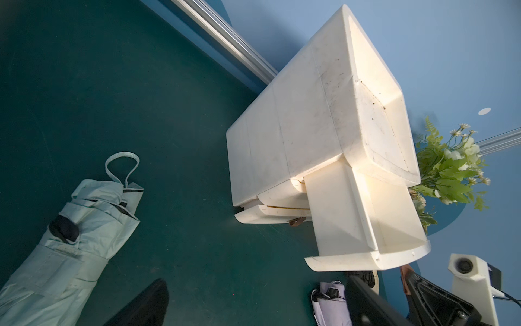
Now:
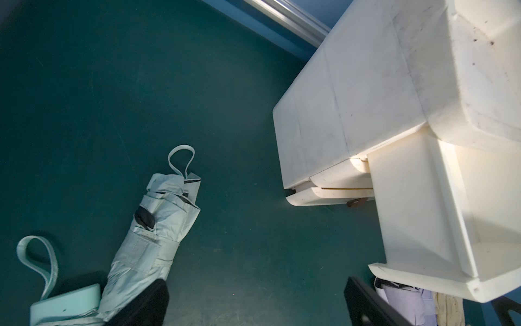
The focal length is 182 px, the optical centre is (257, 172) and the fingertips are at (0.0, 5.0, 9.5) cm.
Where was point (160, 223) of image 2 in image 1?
[85, 235]
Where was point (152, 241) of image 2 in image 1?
[71, 257]
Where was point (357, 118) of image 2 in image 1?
[296, 146]
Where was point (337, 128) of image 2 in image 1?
[281, 153]
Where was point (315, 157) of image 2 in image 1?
[262, 177]
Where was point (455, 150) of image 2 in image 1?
[365, 179]
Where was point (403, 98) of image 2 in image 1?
[327, 134]
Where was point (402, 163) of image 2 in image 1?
[328, 184]
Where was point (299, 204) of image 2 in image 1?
[247, 222]
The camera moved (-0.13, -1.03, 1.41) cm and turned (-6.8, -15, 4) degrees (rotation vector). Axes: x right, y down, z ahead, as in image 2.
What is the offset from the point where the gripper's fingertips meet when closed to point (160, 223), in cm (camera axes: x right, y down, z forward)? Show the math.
Match in image 1: (85, 235)
Lens distortion: small
Corrected for the turn = (85, 235) rotated by (6.8, 15, -4) degrees = (165, 211)
Parallax in y = 211 − 223 = -12 px
Pixels from centre = 211 − 172 = 39 px
Depth = (focal length × move down − pixels from centre × move ahead) ÷ parallax = (182 × (-1.03) − 39 × 1.41) ÷ (-12) = (-187.46 − 54.99) ÷ (-12) = -242.45 ÷ (-12) = 20.2 cm
Right of the camera ≈ -10.8 cm
Down from the camera ≈ 5.3 cm
From the fingertips = (right, down, depth) − fingertips = (-10.8, 5.3, 20.2) − (0.0, 5.0, 9.5) = (-10.8, 0.3, 10.7) cm
If I closed now, would that point be between the fingertips? no
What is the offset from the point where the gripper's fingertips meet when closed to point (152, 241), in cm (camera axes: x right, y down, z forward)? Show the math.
Match in image 1: (71, 257)
Lens distortion: small
Corrected for the turn = (71, 257) rotated by (6.8, 15, -4) degrees = (158, 228)
Parallax in y = 228 − 241 = -13 px
Pixels from centre = 228 − 172 = 56 px
Depth = (focal length × move down − pixels from centre × move ahead) ÷ parallax = (182 × (-1.03) − 56 × 1.41) ÷ (-13) = (-187.46 − 78.96) ÷ (-13) = -266.42 ÷ (-13) = 20.5 cm
Right of the camera ≈ -11.9 cm
Down from the camera ≈ 7.3 cm
From the fingertips = (right, down, depth) − fingertips = (-11.9, 7.3, 20.5) − (0.0, 5.0, 9.5) = (-11.9, 2.3, 11.0) cm
If I closed now, would that point be between the fingertips? no
